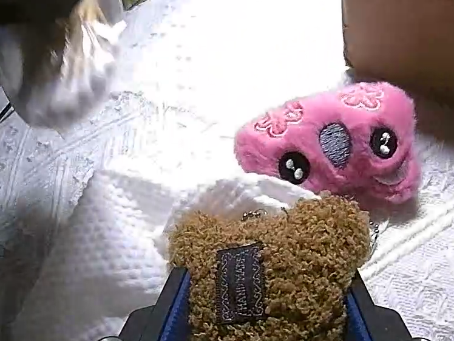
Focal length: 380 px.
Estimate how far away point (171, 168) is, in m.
0.182
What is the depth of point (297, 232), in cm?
11.0
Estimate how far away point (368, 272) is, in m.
0.135
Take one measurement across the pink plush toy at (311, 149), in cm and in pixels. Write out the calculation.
Actual size ≈ 7.2 cm
Endpoints: (236, 157), (413, 140)
Apparent size = √((413 − 236)² + (157 − 140)²) = 178 px
